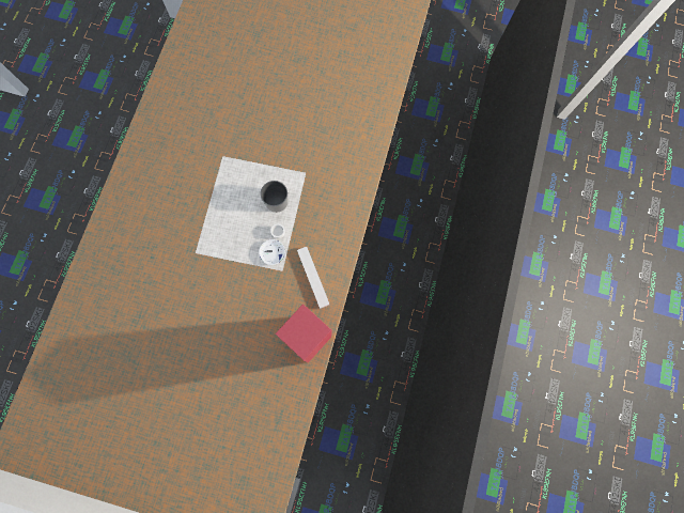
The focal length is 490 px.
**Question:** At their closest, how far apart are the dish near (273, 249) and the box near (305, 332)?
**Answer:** 13.8 cm.

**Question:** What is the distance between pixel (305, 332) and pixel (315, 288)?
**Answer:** 21.6 cm.

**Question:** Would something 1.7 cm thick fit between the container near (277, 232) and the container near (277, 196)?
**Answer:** Yes.

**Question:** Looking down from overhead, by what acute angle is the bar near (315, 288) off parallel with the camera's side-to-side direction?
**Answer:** 68°.

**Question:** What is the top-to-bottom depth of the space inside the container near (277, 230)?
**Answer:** 1.5 cm.

